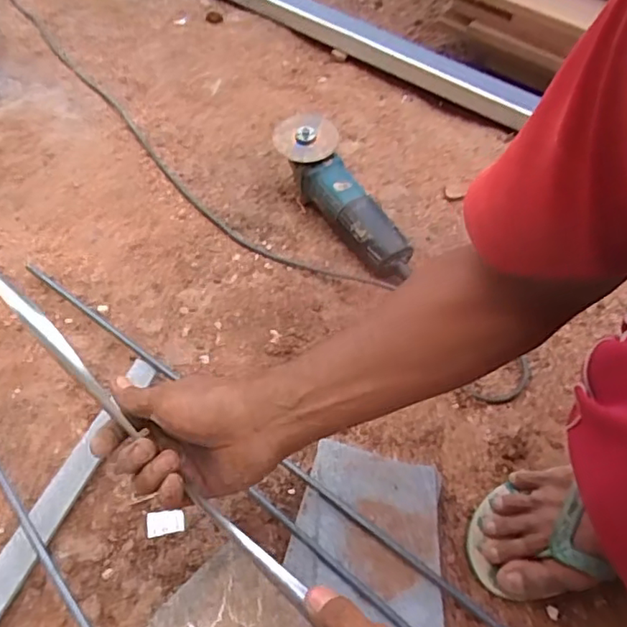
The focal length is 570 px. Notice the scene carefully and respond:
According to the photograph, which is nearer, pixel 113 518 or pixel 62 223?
pixel 113 518

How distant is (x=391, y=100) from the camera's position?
1.036 metres

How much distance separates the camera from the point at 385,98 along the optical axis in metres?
1.044

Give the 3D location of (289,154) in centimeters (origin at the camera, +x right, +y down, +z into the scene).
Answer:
(-3.3, -21.6, 77.9)

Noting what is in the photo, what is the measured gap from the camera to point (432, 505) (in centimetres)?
54.0

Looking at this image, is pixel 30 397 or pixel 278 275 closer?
pixel 30 397

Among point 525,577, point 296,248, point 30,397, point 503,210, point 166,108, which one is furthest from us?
point 166,108

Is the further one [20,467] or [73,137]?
[73,137]

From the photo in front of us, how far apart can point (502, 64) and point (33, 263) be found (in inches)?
37.64

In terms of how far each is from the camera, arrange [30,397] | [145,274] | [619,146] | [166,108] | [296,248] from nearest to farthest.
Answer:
[619,146], [30,397], [145,274], [296,248], [166,108]

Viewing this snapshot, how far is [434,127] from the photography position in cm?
97.9

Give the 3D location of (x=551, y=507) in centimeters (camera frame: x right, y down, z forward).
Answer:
(21.9, 17.9, 53.2)

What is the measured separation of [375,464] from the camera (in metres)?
0.557

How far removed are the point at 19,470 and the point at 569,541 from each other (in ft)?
1.670

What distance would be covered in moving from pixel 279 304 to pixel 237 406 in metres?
0.311

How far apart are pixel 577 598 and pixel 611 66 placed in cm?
45.3

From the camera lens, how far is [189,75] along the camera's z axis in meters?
1.011

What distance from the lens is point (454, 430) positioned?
611 mm

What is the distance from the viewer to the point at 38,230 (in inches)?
28.14

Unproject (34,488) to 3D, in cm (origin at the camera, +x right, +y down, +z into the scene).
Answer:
(-26.2, 16.4, 52.7)

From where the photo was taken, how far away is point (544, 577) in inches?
19.85

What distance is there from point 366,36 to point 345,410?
938mm

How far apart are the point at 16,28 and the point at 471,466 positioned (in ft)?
3.493
